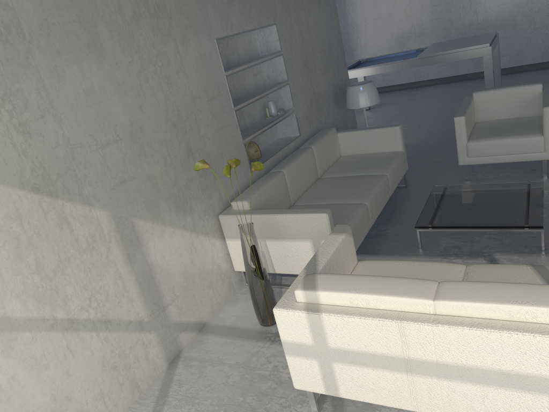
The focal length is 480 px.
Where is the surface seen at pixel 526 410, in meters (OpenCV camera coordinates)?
(0.87, 0.71, 1.65)

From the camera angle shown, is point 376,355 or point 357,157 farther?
point 357,157

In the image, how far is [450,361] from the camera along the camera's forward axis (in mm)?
1707

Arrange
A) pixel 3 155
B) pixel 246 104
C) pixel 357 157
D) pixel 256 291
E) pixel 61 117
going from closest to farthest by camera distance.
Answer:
pixel 3 155 → pixel 61 117 → pixel 256 291 → pixel 246 104 → pixel 357 157

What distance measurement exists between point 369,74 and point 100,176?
4957 millimetres

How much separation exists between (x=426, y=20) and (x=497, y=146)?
16.3 ft

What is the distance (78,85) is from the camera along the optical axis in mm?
2307

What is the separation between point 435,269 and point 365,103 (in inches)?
105

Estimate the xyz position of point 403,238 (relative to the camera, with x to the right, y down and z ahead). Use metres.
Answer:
(0.96, 0.25, 3.54)

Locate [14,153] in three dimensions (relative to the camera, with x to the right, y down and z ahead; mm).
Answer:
(-1107, -223, 2027)

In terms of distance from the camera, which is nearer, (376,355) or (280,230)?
(376,355)

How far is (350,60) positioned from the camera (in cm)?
900

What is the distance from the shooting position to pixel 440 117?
6.44m

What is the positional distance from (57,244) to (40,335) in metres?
0.40

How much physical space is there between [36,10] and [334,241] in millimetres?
1763

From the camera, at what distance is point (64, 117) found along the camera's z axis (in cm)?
224

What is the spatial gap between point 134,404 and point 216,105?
75.7 inches

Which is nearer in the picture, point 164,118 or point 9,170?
point 9,170

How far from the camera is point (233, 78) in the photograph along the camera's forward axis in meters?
3.83

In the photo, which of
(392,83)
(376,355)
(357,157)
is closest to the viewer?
(376,355)

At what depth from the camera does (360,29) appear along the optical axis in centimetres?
868

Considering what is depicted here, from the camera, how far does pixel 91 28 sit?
239 centimetres

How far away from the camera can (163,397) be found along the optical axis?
2541mm
